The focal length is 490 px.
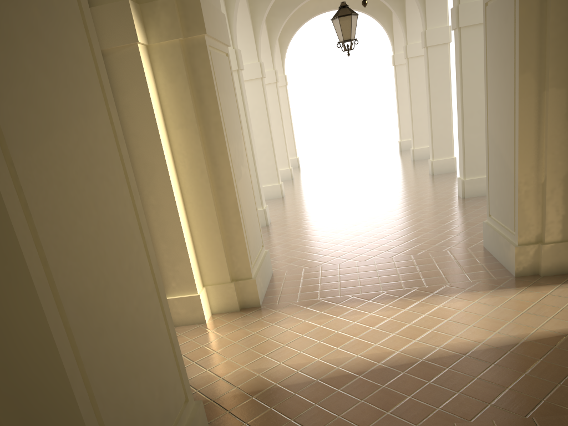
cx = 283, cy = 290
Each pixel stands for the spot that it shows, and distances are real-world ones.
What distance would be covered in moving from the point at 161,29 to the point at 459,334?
4.93 meters

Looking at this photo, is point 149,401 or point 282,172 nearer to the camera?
point 149,401

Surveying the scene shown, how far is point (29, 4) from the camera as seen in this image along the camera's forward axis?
7.97 ft

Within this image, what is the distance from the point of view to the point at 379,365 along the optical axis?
4976 mm

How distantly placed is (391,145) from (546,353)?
72.8 ft

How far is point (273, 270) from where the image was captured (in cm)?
853

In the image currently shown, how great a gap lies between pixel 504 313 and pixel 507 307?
0.59 feet

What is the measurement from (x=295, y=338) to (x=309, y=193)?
1024 centimetres

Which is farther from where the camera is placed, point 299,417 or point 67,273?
point 299,417

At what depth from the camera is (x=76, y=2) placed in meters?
2.90

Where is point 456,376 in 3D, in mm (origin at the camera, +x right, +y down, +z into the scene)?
(1614, 810, 4553)

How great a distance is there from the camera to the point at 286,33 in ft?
67.9

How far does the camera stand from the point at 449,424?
3945mm

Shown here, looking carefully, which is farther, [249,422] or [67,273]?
[249,422]

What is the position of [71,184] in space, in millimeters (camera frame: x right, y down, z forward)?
(-1144, -567, 2613)

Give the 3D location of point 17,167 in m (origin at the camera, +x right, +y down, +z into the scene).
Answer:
(-1.21, -0.55, 2.20)

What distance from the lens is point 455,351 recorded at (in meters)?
4.99

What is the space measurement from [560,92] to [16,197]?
590cm

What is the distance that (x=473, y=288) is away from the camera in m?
6.40

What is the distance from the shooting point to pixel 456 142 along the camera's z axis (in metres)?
21.4

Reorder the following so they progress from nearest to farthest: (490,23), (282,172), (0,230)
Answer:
(0,230) → (490,23) → (282,172)

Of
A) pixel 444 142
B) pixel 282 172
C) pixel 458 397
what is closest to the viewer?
pixel 458 397

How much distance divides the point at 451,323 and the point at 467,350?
646 millimetres
